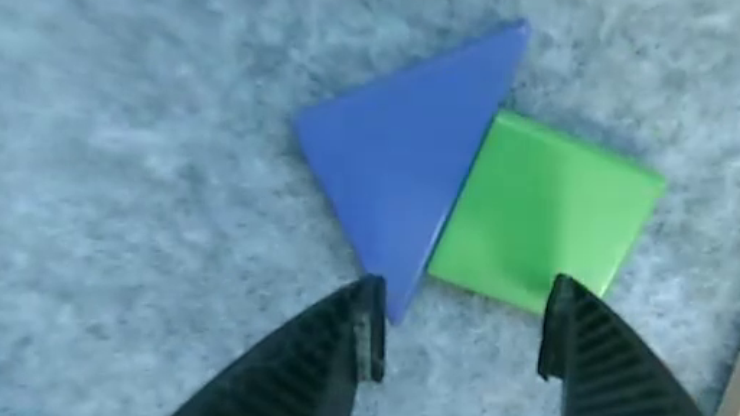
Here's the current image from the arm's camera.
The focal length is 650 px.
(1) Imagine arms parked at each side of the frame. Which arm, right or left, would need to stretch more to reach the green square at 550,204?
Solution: left
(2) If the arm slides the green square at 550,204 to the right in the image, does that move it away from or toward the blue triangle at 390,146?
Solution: away from
